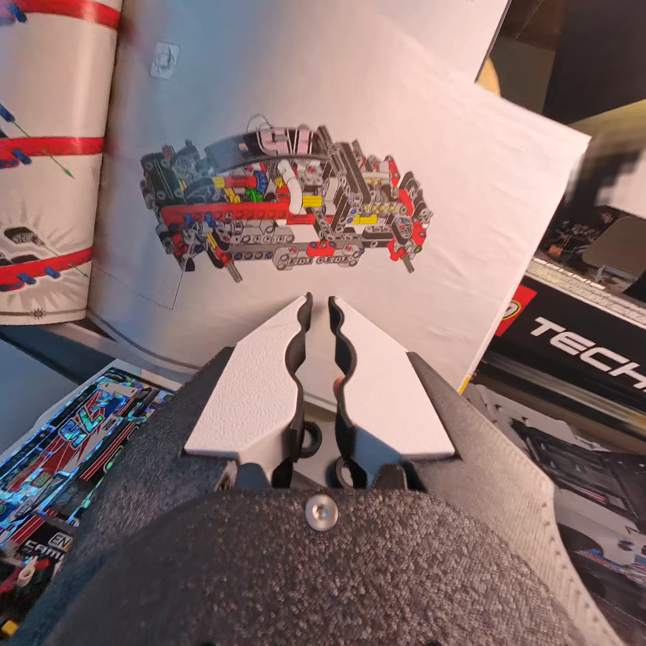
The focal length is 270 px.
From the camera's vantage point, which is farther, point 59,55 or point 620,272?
point 620,272

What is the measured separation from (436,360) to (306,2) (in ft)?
0.632

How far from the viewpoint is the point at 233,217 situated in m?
0.146

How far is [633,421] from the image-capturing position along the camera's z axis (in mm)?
181

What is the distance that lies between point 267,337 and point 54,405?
32.6 cm

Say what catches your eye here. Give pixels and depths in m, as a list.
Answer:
- shiny sticker sheet [87,437]: 0.265 m
- instruction booklet [349,105]: 0.134 m

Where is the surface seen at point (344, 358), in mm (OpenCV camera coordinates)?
(8, 13, 103)

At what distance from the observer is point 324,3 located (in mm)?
128

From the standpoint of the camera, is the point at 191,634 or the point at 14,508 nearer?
the point at 191,634

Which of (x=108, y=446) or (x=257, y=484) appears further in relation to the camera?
(x=108, y=446)

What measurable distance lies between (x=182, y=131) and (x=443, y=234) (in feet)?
0.485

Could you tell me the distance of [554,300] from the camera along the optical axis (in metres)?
0.181

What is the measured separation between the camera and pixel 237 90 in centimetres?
13.6

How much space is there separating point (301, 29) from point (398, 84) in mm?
53

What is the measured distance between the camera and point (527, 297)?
18.8 cm

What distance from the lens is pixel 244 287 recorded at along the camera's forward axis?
0.503 feet

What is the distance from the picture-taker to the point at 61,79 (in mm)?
131

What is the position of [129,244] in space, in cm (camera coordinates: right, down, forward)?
(-11.3, -4.5, 15.7)
